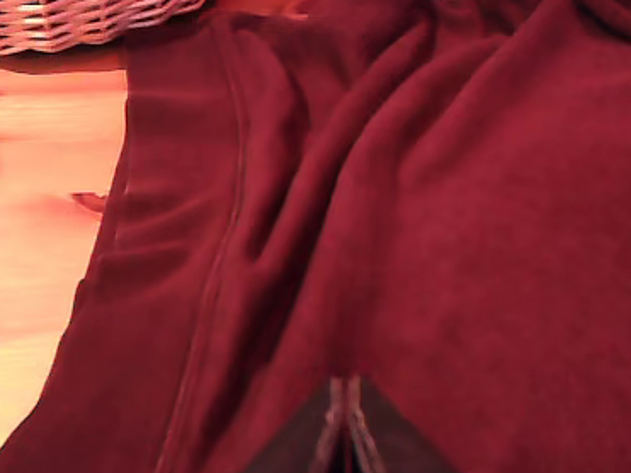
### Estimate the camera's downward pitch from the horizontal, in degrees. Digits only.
43

